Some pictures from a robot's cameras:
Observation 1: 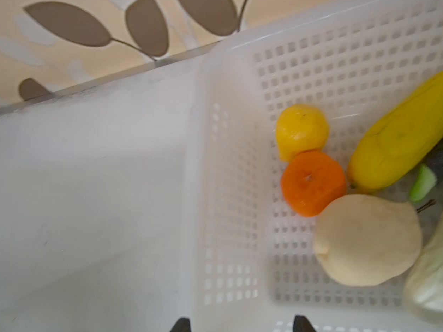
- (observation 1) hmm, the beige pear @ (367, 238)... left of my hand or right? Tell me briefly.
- Pretty sure it's right.
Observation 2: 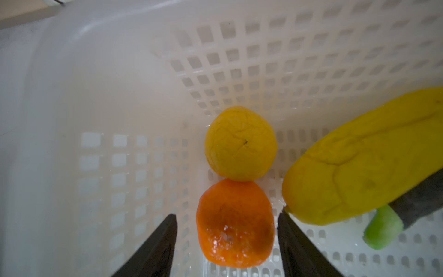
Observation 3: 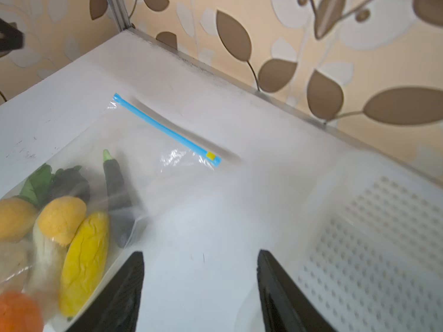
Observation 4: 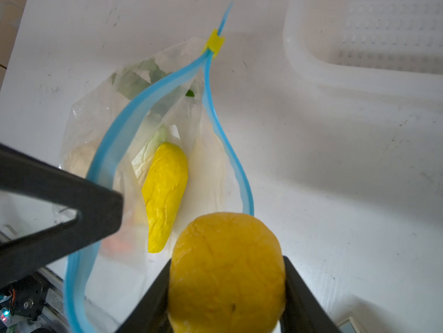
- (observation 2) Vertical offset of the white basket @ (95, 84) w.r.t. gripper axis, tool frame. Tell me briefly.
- Jog 7.4 centimetres up.
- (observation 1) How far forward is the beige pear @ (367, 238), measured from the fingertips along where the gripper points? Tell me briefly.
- Around 8.0 centimetres to go.
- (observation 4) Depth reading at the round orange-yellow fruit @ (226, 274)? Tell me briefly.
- Roughly 6.6 centimetres from the viewpoint.
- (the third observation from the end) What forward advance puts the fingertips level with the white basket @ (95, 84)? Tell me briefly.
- Around 1.7 centimetres forward.
